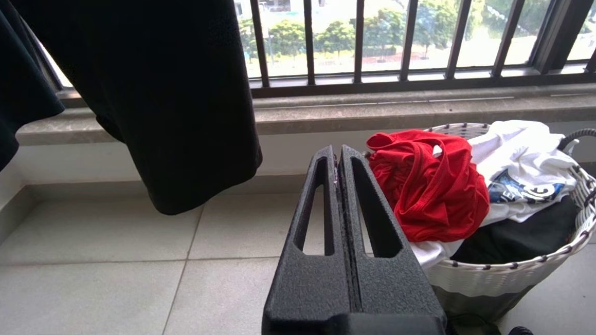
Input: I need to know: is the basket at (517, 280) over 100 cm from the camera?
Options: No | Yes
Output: No
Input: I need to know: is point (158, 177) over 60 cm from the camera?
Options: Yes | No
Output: No
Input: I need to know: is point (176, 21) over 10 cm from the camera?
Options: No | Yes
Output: Yes
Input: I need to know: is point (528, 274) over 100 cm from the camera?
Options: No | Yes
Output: No
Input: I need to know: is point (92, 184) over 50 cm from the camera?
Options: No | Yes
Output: Yes
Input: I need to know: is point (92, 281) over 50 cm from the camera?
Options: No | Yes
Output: Yes
